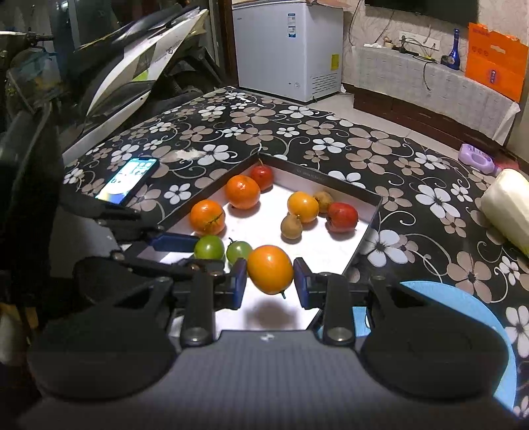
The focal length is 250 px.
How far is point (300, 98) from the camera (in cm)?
178.2
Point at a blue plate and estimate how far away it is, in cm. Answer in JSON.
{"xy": [463, 304], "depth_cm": 15.2}
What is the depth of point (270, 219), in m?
0.285
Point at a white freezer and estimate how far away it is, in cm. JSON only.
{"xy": [287, 49], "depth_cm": 158.5}
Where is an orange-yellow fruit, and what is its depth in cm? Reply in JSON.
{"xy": [269, 270], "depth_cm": 13.6}
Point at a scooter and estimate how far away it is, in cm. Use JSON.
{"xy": [132, 66], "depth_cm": 83.1}
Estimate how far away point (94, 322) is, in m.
0.049
